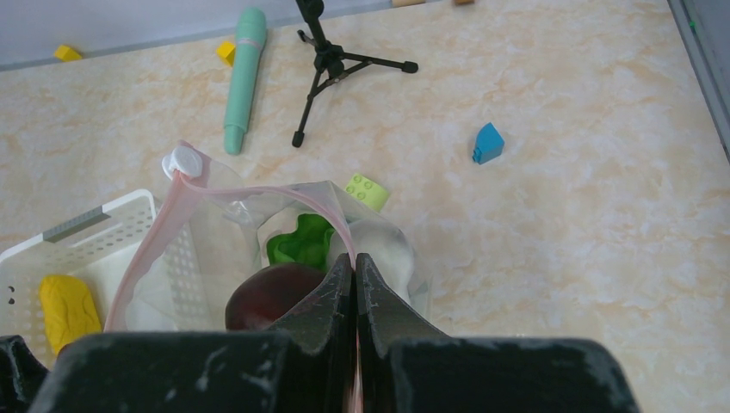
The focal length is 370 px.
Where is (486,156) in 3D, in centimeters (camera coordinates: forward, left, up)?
(43.9, -14.3, 6.2)

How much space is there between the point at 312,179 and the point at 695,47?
0.51 meters

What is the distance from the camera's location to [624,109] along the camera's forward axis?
0.45m

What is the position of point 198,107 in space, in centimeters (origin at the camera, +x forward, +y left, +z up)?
(56.8, 25.6, 15.5)

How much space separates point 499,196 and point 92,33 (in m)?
0.73

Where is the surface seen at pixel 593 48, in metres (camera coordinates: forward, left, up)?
(0.480, -0.298, 0.209)

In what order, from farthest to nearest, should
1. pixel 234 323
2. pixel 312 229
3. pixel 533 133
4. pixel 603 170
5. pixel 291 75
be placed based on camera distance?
pixel 291 75, pixel 533 133, pixel 603 170, pixel 312 229, pixel 234 323

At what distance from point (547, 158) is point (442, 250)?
16.9 centimetres

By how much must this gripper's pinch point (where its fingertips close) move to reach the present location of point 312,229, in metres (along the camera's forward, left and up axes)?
(0.064, 0.026, 0.009)

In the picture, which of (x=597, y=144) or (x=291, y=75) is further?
(x=291, y=75)

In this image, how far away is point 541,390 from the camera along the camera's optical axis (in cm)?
3.0

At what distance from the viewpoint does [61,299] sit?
17.59 inches

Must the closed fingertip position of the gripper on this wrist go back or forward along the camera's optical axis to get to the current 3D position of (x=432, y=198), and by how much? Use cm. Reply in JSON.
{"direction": "forward", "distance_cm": 30.3}

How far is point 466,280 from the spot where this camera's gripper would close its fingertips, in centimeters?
29.5

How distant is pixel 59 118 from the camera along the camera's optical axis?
0.62 m

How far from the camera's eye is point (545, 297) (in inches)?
15.46

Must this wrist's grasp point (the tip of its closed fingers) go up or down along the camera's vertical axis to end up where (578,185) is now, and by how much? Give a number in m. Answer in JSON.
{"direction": "up", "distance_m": 0.048}

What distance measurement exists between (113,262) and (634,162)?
66.8cm

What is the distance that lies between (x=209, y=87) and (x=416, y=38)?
1.063ft

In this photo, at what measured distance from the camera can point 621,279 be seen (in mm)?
385

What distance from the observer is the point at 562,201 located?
0.42 meters

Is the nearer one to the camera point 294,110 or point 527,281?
point 527,281

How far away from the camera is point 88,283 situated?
1.626 ft

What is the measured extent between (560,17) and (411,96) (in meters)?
0.23

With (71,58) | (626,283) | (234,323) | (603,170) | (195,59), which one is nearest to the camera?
(234,323)

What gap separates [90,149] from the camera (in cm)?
58.0

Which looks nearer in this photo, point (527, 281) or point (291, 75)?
point (527, 281)
